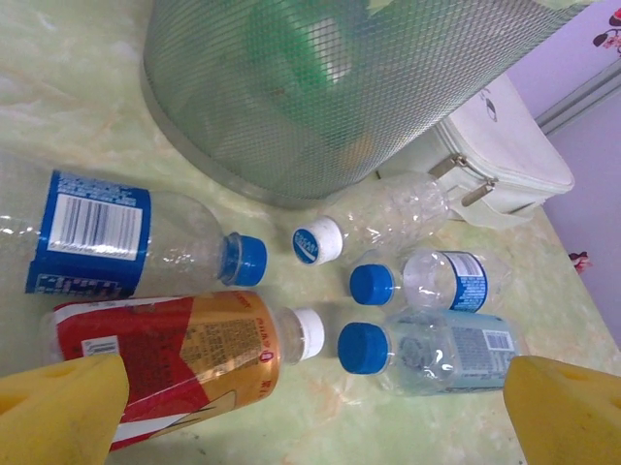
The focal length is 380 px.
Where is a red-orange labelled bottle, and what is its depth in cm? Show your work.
Pixel: (165, 358)
Endpoints: (180, 296), (190, 424)
Size in the image = √((190 − 180)² + (424 − 296)²) = 128 px
Physical size ≈ 5.4 cm
Distance from the camera = focal length × physical size / size in the image = 380 × 5.4 / 128 = 16.0 cm
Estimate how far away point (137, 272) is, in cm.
17.2
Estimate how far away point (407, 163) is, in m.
0.372
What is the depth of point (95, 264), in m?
0.162
